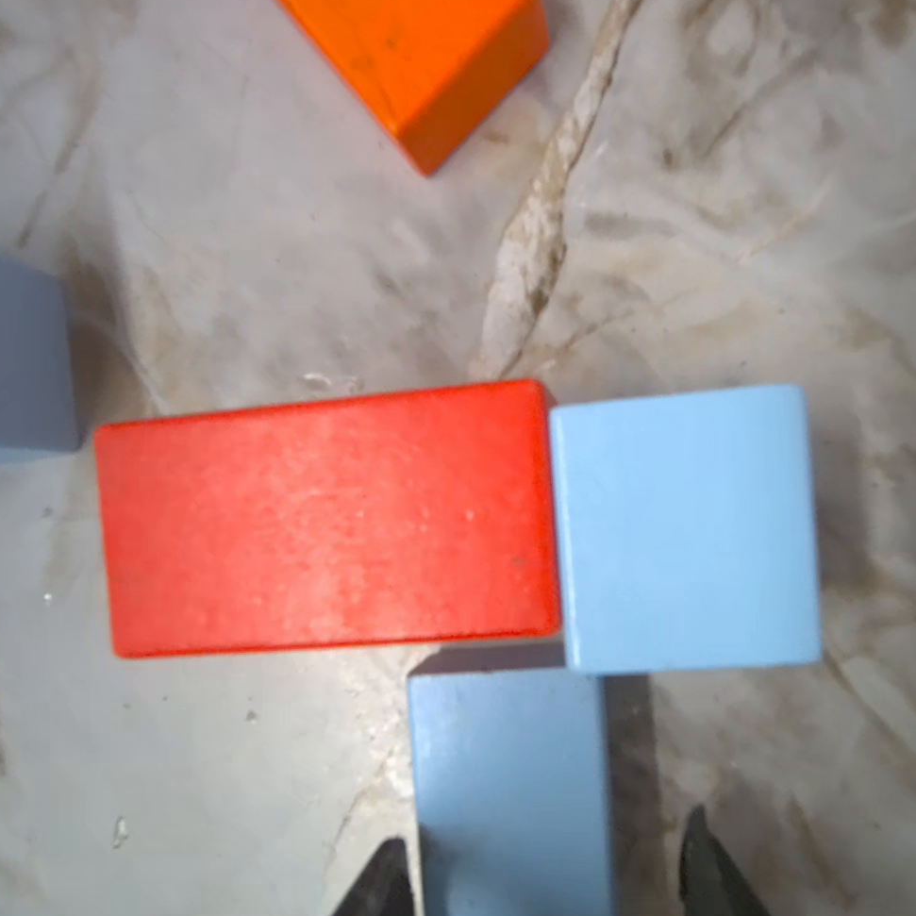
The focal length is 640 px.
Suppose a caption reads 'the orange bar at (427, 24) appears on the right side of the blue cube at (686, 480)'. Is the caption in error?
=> Yes.
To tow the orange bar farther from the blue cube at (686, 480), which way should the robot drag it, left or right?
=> Left.
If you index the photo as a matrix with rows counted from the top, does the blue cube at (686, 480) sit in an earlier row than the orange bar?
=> No.
